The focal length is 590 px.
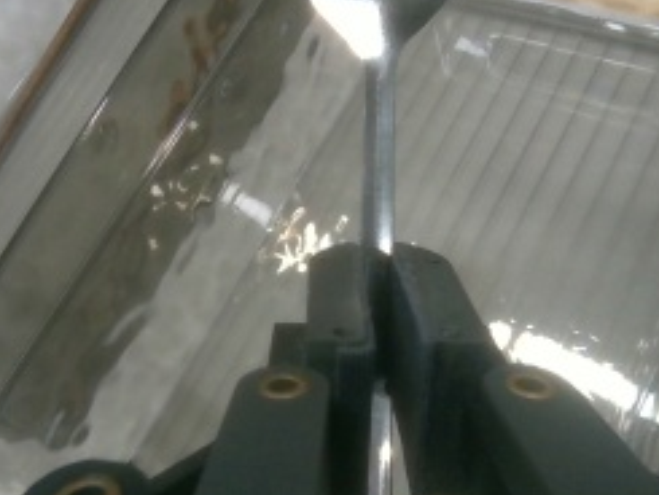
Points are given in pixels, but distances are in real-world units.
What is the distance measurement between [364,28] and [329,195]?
153mm

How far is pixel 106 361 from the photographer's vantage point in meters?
0.188

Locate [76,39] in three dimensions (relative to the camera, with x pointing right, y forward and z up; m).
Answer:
(-0.141, 0.322, 0.116)

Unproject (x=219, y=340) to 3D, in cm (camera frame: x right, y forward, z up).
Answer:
(-4.4, 23.0, -3.7)

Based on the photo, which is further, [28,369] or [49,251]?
[49,251]

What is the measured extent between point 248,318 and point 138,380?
0.154 feet

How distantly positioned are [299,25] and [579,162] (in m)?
0.114

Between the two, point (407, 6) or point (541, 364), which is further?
point (541, 364)

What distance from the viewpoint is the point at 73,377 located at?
178mm

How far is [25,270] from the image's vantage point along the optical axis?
0.184 m

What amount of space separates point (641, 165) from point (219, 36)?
0.162 meters

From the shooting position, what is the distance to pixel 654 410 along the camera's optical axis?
7.17 inches

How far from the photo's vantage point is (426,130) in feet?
0.786

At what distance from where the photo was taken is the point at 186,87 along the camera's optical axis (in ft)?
0.705

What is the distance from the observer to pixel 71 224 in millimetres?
193

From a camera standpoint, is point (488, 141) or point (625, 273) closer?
point (625, 273)

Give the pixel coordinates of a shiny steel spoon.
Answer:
(377, 9)

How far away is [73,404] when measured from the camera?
0.600ft
